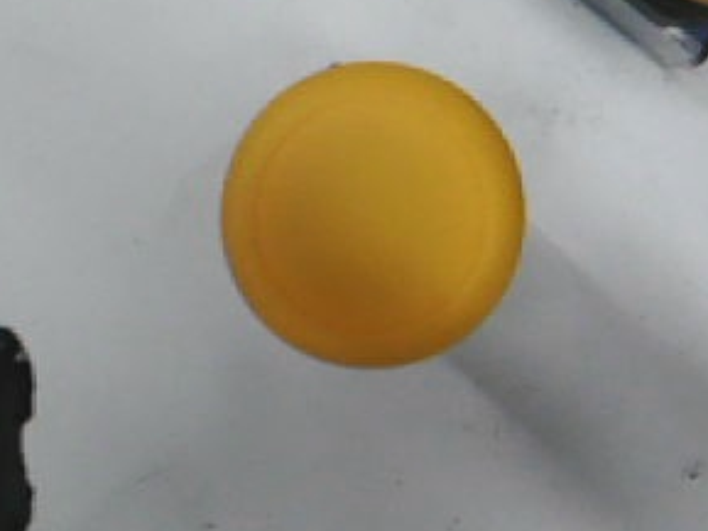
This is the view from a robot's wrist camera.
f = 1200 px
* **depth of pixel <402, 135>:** 14.7 centimeters.
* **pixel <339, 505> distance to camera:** 22.7 centimeters.
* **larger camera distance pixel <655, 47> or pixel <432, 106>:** Pixel <655, 47>.
